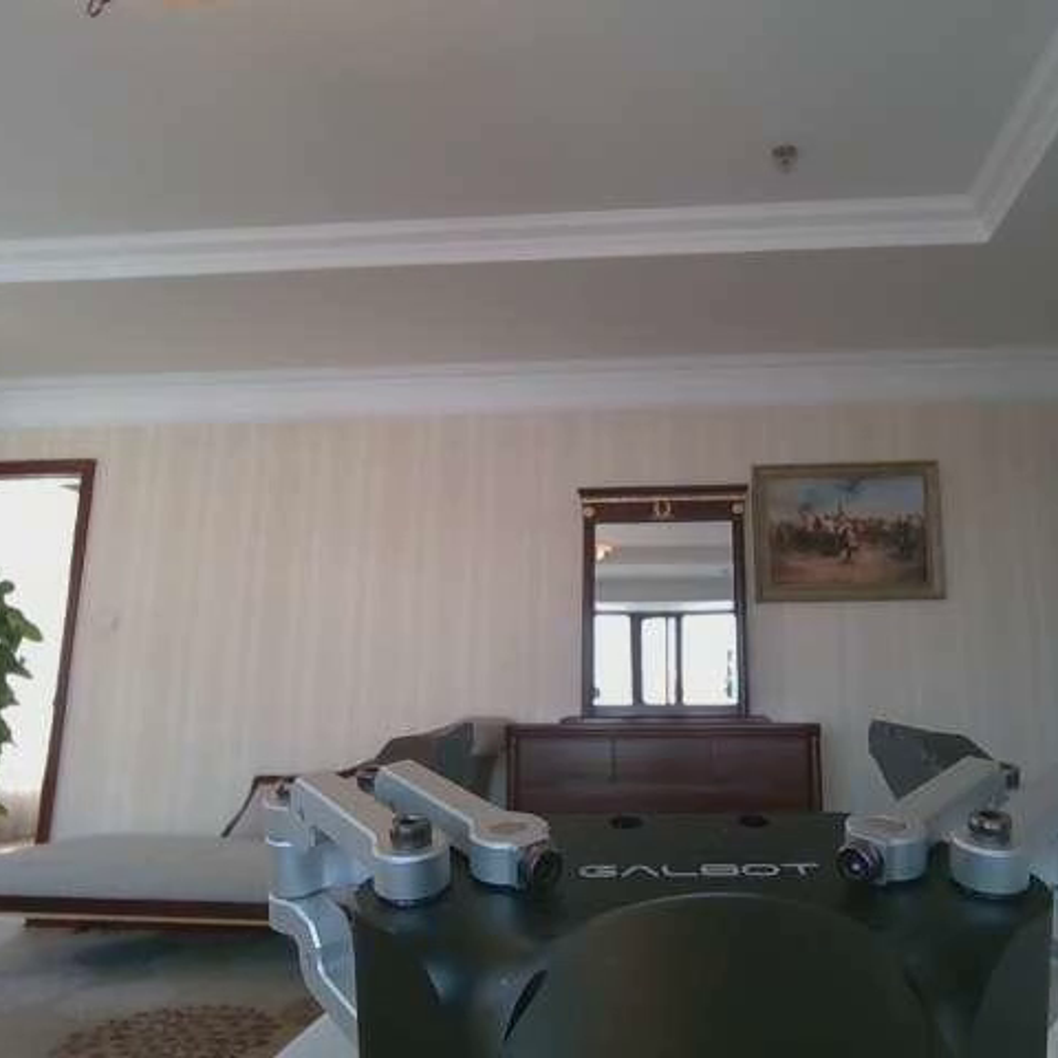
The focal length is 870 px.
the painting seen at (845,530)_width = 0.8 metres.
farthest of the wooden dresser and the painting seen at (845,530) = The painting.
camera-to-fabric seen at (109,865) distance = 3.1 metres.
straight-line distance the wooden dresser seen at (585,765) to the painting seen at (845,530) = 1.5 metres.
